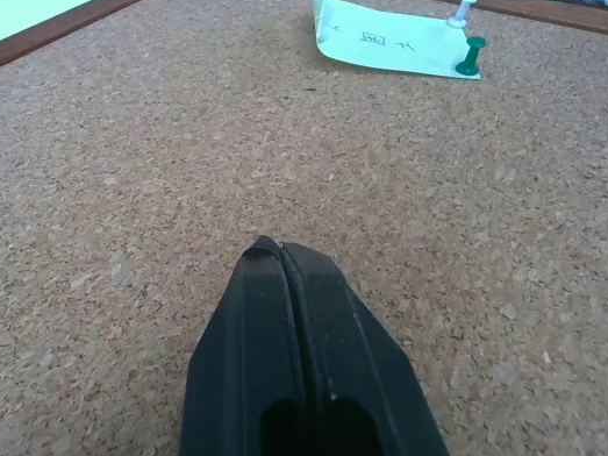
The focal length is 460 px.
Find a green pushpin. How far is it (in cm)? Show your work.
Position in the image: (470, 57)
Opposite edges: (465, 75), (474, 37)
Span in pixels = √((474 - 465)² + (75 - 37)²) = 39 px
True span ≈ 1.4 cm
Distance from the camera = focal length · true span / span in pixels = 460 · 1.4 / 39 = 16.5 cm
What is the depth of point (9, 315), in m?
0.105
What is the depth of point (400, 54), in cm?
18.0
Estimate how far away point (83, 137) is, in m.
0.152
